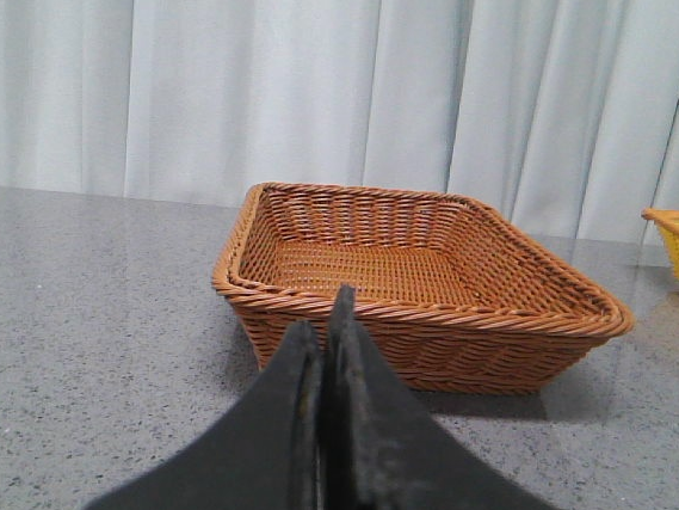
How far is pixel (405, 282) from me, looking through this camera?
The depth of pixel (405, 282) is 514 mm.
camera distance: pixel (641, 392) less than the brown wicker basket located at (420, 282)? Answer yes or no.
yes
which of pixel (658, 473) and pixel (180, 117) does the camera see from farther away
In terms of distance to the camera, between pixel (658, 473) and pixel (180, 117) the larger belongs to pixel (180, 117).
